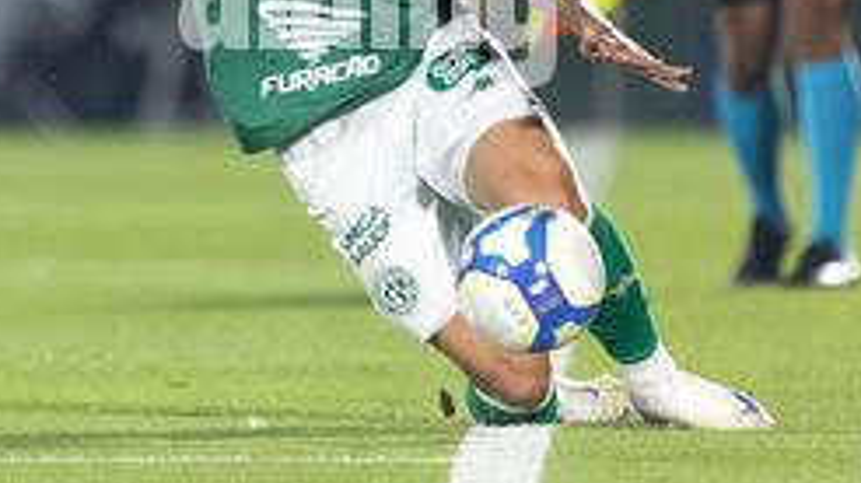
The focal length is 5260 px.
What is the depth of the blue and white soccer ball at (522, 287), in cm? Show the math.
Endpoints: (457, 279), (607, 279)
True size: about 27.8 cm
Size in pixels = 607 - 457 = 150 px
Distance = focal length * true size / size in pixels = 5260 * 27.8 / 150 = 974.9 cm
